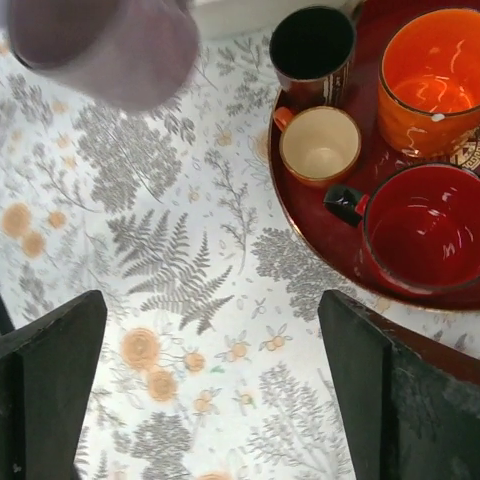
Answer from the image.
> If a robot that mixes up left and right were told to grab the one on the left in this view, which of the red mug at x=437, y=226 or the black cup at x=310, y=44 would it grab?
the red mug
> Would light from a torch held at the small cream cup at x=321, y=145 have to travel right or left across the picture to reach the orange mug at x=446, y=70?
right
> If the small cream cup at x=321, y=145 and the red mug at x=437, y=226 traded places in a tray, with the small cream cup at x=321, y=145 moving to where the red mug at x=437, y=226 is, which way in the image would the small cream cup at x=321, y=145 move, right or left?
right
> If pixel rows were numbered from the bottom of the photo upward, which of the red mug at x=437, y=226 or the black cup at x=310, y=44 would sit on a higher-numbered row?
the black cup
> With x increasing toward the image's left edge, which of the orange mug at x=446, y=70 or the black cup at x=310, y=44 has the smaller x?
the orange mug
